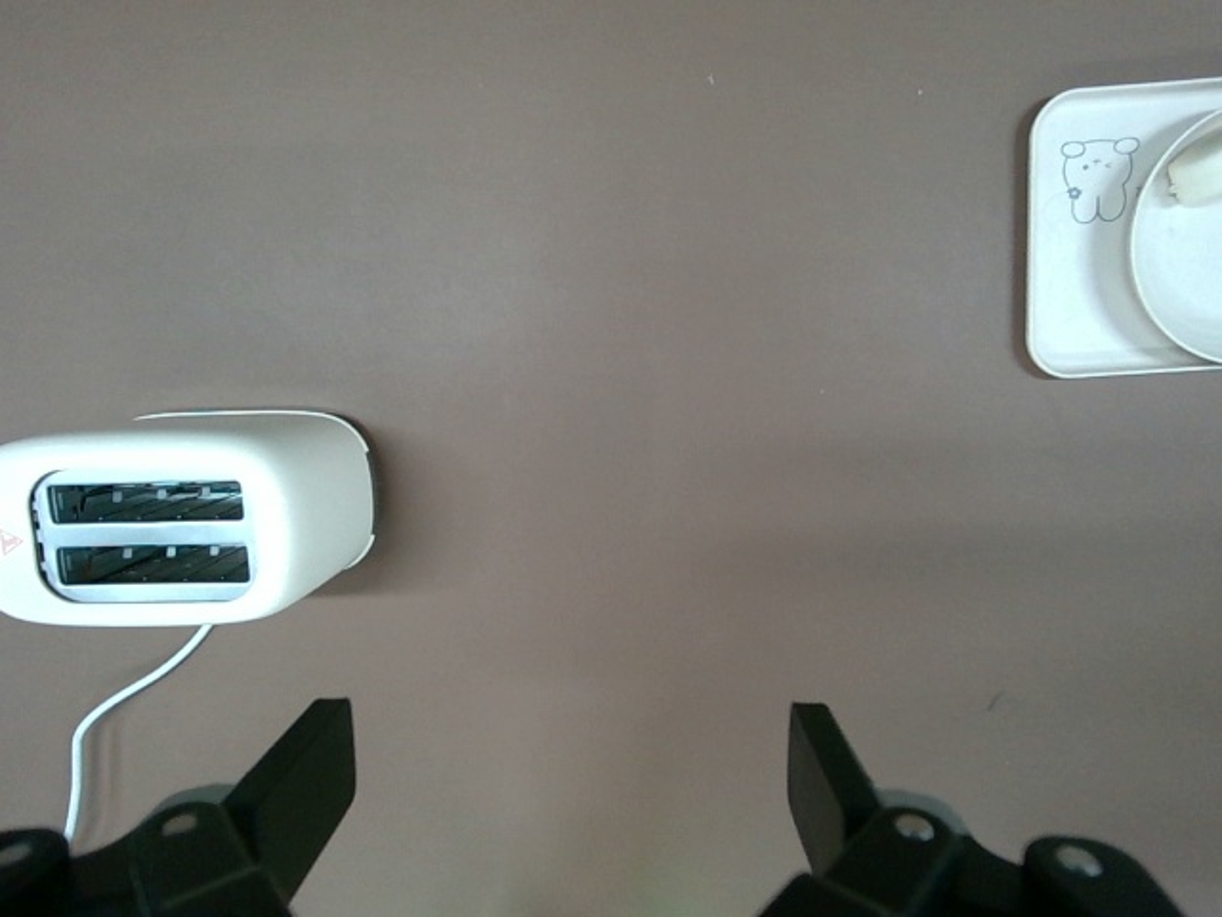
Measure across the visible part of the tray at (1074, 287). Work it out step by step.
Real span: about 22.1 cm
Edges: (1124, 86), (1124, 373)
Span in pixels = 373 - 86 = 287 px
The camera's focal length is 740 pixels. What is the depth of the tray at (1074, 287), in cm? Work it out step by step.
Distance from the camera = focal length * real span / span in pixels = 740 * 22.1 / 287 = 57.0 cm
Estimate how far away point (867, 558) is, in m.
0.628
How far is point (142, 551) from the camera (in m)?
0.539
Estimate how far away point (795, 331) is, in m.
0.603
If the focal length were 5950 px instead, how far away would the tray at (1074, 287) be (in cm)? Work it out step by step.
Distance from the camera = focal length * real span / span in pixels = 5950 * 22.1 / 287 = 458.2 cm
